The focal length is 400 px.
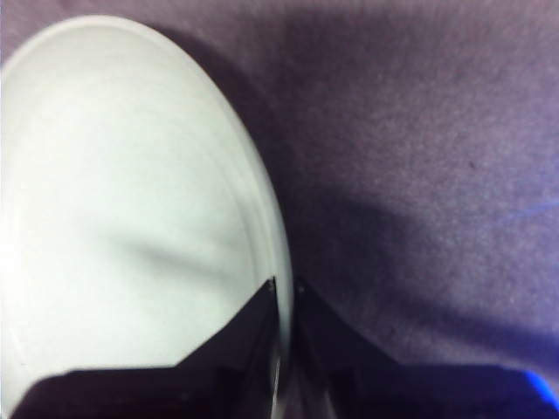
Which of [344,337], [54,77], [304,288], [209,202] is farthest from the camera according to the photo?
[54,77]

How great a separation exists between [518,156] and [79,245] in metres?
0.180

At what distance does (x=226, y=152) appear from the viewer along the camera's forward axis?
14.2cm

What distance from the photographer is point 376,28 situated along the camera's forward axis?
12.0 cm

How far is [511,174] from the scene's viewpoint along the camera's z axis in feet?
0.349

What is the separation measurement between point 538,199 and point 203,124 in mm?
108

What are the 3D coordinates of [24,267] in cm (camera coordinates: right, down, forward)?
(-13.5, 3.0, 20.6)

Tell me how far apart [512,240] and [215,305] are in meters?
0.101

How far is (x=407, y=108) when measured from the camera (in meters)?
0.118

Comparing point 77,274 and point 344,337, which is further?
point 77,274

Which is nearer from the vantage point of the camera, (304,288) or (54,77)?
(304,288)

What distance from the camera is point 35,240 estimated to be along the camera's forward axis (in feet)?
0.660

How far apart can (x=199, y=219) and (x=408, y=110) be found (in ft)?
0.272

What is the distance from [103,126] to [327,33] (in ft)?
0.337

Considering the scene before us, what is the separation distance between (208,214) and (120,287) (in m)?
0.061

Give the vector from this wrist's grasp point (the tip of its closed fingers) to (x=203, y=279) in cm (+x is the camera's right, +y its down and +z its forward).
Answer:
(-3.1, 0.0, 1.9)

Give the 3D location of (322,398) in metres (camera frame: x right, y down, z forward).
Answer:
(0.007, 0.037, 0.079)

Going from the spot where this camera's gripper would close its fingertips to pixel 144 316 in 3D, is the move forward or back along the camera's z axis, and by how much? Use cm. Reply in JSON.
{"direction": "forward", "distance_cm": 3.6}

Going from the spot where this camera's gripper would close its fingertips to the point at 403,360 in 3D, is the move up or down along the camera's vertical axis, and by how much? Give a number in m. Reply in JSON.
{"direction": "down", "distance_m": 0.020}

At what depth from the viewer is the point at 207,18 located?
0.487ft

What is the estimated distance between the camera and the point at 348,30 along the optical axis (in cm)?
12.4

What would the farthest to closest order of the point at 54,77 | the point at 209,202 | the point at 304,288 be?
1. the point at 54,77
2. the point at 209,202
3. the point at 304,288

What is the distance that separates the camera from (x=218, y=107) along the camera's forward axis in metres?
0.143

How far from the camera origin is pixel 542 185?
10.3cm

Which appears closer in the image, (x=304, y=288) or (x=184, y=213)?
(x=304, y=288)

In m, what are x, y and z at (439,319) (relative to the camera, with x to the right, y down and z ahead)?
(0.045, 0.033, 0.118)

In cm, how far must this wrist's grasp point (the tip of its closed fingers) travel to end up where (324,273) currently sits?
1.4
